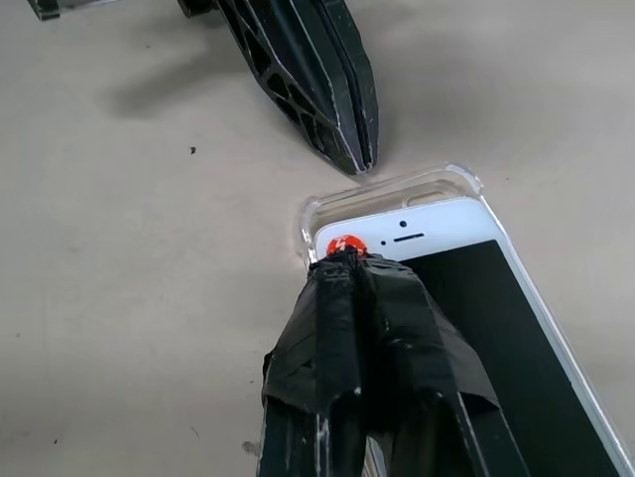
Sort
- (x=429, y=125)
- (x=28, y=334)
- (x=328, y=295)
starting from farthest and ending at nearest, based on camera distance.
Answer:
(x=429, y=125) > (x=28, y=334) > (x=328, y=295)

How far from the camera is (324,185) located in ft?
0.393

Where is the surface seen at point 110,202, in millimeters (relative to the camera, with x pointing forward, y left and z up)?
(113, 59, 10)

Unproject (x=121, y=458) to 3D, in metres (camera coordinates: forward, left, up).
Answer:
(0.087, 0.043, -0.050)

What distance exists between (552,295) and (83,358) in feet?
0.413

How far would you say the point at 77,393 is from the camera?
92mm

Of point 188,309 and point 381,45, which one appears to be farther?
point 381,45

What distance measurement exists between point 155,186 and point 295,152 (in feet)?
0.142

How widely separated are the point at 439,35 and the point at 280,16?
68 millimetres

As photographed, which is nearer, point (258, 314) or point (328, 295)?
point (328, 295)

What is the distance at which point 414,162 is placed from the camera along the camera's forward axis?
0.410ft

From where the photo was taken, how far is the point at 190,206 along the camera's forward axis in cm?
11.4

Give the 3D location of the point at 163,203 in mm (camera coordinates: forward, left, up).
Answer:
(114, 43, 10)

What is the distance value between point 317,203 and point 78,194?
0.230ft

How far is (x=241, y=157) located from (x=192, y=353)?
2.29 inches

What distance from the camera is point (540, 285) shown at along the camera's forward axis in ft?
0.366

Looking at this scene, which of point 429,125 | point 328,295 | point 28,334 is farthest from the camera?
point 429,125

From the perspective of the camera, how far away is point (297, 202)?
4.62 inches

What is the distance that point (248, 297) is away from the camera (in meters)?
0.105

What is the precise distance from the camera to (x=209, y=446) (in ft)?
0.293

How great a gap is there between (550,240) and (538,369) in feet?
0.129

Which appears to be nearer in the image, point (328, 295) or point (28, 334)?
point (328, 295)

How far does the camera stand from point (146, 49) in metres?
0.132
